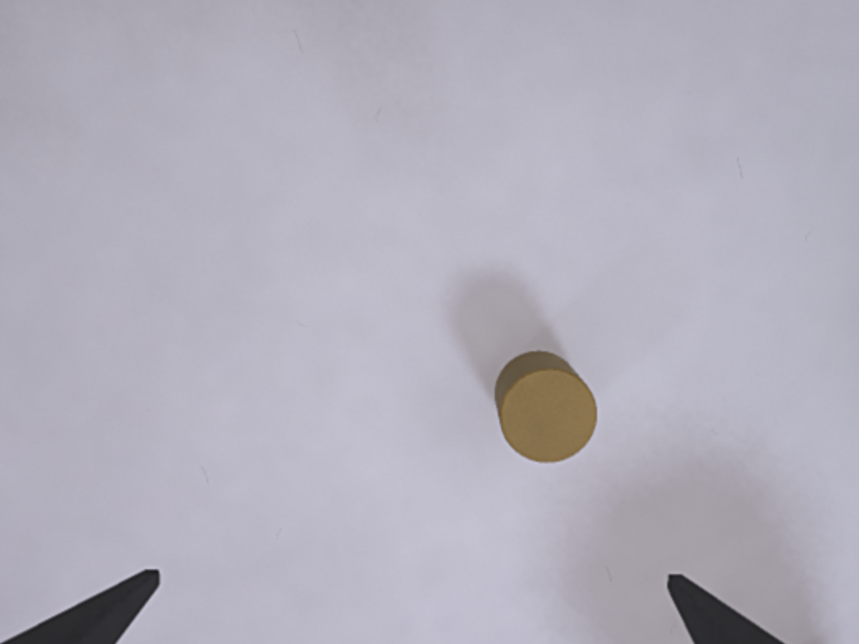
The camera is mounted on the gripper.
### From fingertips to the cylinder at (544, 407), what's the distance? Report lengths in mm.
~85 mm.

### I want to know the distance between the gripper fingertips and pixel (407, 182). Report lengths in mm.
~138 mm.

### How far are you from pixel (495, 368)? Measure from the fingertips. Report lengths in mm.
~112 mm.

